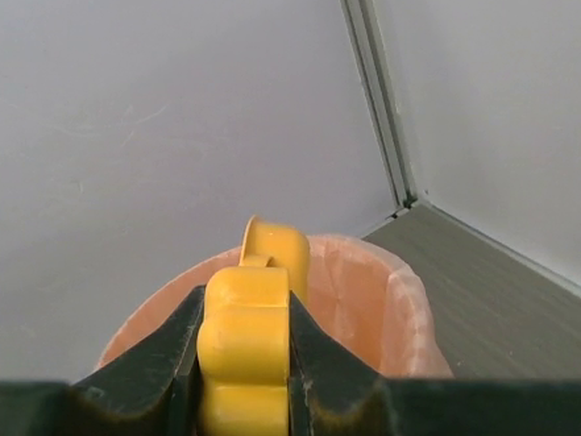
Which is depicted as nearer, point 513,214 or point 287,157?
point 513,214

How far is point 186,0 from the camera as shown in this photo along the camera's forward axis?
618 millimetres

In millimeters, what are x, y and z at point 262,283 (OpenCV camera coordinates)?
(-7, 15, 120)

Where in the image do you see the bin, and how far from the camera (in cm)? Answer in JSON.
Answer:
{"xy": [402, 310], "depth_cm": 32.9}

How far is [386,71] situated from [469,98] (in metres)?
0.158

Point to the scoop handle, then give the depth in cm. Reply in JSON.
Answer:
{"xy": [247, 362], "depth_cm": 10.0}

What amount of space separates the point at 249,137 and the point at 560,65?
0.384 metres

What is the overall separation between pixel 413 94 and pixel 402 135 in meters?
0.087

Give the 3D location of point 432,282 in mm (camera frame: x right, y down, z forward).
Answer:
(181, 83, 674)

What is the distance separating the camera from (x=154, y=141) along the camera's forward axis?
669 millimetres

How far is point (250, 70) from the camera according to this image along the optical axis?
0.687 meters

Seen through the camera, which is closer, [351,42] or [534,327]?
[534,327]

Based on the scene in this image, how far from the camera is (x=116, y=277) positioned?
0.723 metres

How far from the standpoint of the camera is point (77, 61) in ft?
1.940

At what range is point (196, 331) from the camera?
0.361 feet

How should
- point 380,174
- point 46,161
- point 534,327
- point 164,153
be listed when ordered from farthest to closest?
point 380,174, point 164,153, point 46,161, point 534,327

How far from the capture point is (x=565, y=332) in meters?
0.556

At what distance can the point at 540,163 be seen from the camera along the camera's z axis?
0.572m

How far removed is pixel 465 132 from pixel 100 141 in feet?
1.494
